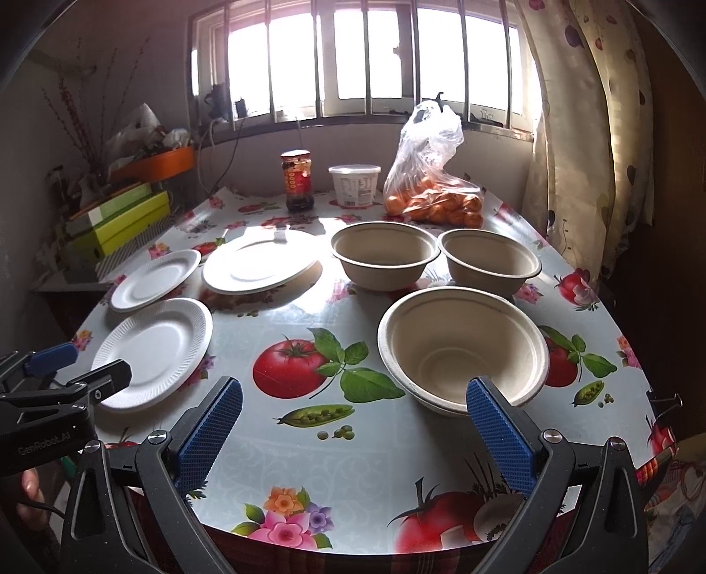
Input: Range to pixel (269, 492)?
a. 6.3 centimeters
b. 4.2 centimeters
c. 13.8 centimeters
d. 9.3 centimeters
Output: c
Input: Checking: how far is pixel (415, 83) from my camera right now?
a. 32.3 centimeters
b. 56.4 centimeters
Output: b
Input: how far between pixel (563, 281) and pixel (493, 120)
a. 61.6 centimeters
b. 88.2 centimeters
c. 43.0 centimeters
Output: a
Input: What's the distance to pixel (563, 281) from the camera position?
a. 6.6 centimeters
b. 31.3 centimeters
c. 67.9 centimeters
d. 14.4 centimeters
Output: b
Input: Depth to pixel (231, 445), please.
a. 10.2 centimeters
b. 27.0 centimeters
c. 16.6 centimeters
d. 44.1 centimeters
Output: c
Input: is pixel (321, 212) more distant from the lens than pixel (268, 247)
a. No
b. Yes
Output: b
